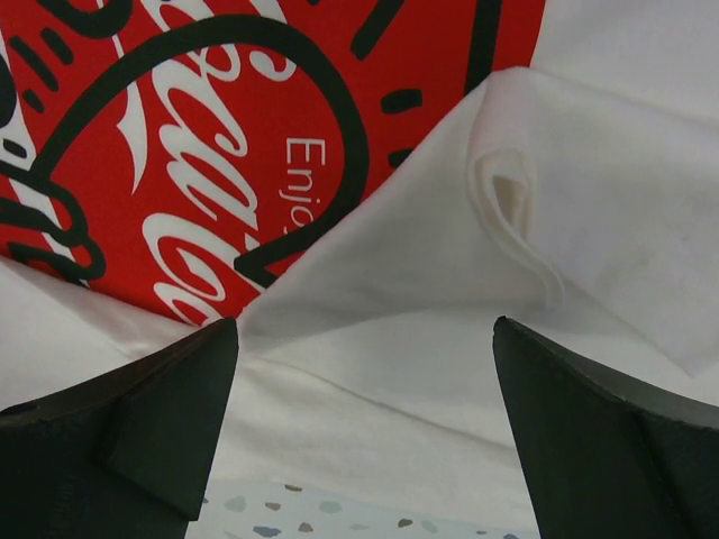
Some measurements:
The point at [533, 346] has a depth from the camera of 11.5 cm.
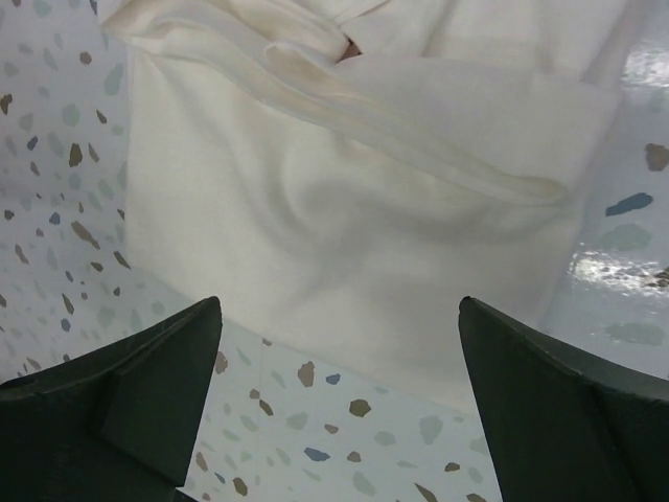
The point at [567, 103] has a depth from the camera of 16.1 cm.
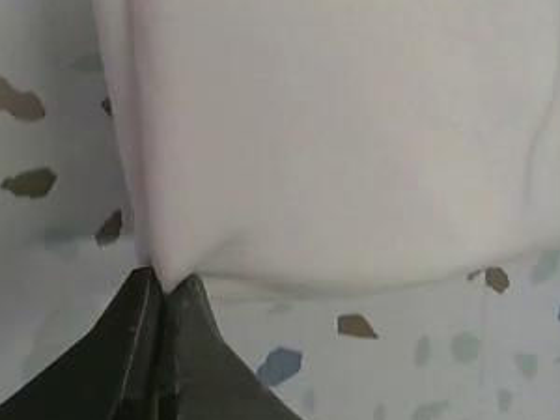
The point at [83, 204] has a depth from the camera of 18.4 cm.
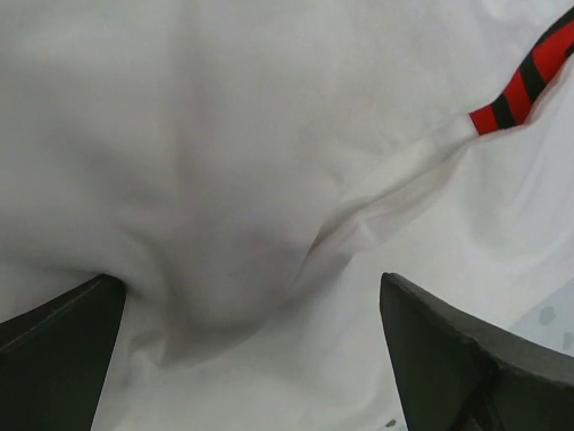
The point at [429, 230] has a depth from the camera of 19.2 cm.
